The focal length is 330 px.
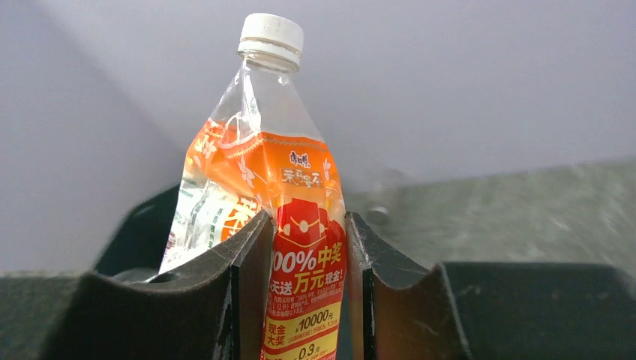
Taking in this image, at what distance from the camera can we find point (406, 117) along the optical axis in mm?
668

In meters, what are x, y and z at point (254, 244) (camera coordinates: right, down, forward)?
(-0.022, 0.021, 0.102)

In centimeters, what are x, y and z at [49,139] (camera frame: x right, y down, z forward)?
(-62.6, -8.8, 73.2)

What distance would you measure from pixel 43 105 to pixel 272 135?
34.37 inches

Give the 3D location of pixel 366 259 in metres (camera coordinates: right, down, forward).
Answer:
(0.011, 0.022, 0.087)

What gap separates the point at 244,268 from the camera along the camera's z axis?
0.089 meters

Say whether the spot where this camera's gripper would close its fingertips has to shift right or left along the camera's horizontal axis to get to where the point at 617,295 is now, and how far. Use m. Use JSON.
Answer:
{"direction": "right", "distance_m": 0.035}

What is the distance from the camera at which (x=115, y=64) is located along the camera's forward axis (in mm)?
837

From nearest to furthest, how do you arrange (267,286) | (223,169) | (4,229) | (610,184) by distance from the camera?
(267,286) < (223,169) < (610,184) < (4,229)

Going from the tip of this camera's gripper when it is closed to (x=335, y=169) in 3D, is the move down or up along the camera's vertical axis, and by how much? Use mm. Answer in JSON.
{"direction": "up", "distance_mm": 23}

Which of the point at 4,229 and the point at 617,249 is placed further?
the point at 4,229

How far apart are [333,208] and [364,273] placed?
61mm

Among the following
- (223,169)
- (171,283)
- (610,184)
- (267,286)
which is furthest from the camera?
(610,184)

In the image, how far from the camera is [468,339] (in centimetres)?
3.2

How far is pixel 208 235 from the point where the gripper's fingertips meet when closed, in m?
0.052

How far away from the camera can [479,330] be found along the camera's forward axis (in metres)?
0.030

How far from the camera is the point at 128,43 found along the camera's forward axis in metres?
0.773

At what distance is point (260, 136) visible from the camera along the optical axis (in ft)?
0.441

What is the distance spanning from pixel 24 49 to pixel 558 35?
104.9cm

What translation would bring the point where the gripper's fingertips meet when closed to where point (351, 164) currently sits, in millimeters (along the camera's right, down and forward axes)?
(75, -53, 669)

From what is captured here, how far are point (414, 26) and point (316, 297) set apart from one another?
53.3 cm

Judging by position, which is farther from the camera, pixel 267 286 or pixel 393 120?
pixel 393 120

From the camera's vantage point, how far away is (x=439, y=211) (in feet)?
2.252

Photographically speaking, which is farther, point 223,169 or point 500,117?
point 500,117

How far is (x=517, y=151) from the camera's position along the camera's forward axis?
0.638 m

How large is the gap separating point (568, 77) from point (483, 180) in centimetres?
24.4
